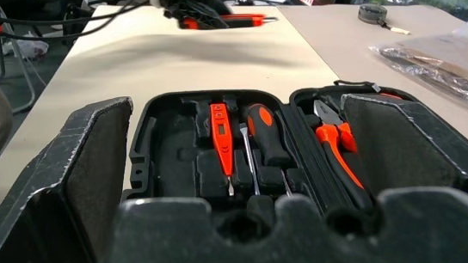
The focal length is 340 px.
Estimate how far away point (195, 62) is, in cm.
48.0
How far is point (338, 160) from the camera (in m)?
0.28
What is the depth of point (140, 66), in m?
0.47
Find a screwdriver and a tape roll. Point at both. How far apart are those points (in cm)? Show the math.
Screwdriver: at (222, 136), depth ~ 30.6 cm
Tape roll: at (371, 13), depth ~ 67.8 cm
Offset in the image plane ~ 36.7 cm
Depth offset = 67.8 - 30.6 = 37.2 cm
Straight-line distance = sqrt(offset in the image plane**2 + depth offset**2) = sqrt(36.7**2 + 37.2**2) = 52.3 cm
